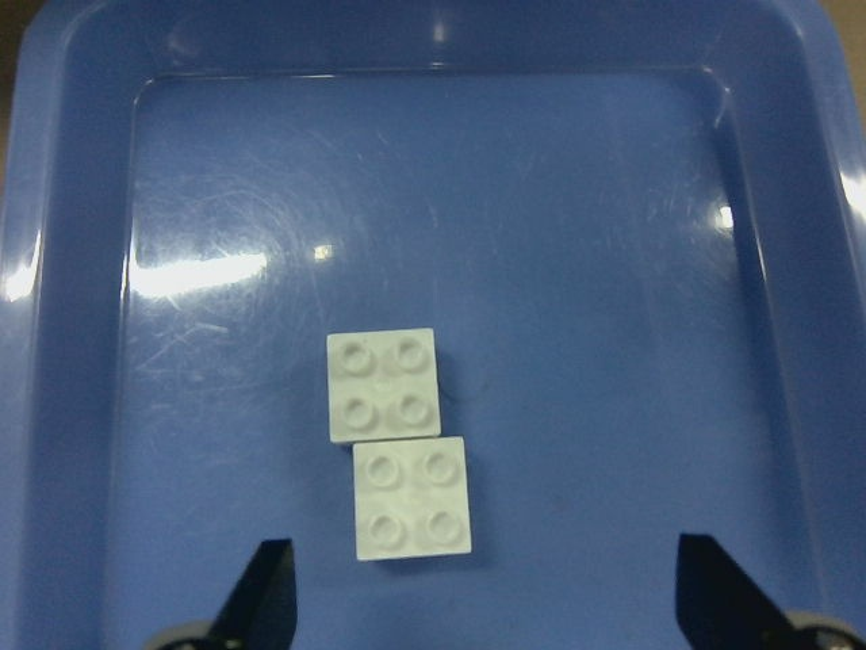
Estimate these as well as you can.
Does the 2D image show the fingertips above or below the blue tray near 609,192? below
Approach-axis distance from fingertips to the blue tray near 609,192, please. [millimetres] approximately 71 mm
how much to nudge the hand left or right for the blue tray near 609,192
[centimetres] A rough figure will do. right 5 cm
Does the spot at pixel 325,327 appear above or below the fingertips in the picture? above
